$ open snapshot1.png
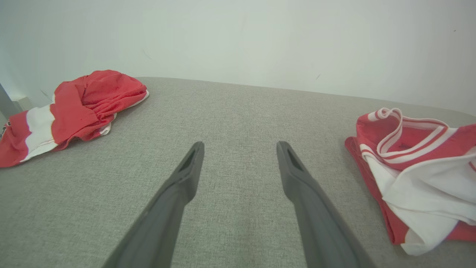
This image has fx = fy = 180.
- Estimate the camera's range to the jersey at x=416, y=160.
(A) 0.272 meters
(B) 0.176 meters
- B
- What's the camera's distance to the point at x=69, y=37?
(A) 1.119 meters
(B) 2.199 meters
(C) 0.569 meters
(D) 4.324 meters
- C
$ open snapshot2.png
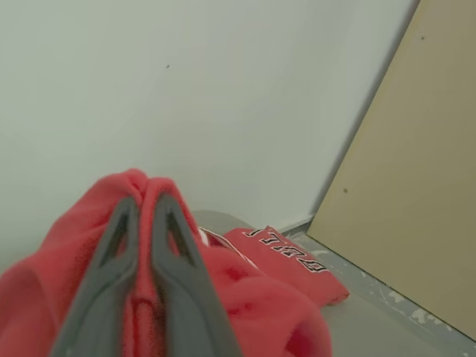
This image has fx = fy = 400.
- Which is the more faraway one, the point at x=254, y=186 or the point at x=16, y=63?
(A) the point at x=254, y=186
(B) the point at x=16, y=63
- A
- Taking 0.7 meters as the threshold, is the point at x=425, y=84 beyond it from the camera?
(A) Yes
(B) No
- A
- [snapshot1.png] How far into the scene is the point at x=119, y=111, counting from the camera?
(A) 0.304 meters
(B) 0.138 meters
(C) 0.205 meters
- A
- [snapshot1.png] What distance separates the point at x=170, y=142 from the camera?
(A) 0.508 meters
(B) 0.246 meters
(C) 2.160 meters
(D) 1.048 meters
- B
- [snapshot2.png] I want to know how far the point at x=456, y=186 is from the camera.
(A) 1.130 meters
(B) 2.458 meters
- A
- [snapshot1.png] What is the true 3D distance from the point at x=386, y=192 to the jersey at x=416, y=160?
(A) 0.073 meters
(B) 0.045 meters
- B
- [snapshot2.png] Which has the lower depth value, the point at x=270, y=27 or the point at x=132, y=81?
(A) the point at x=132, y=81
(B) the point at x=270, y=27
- A
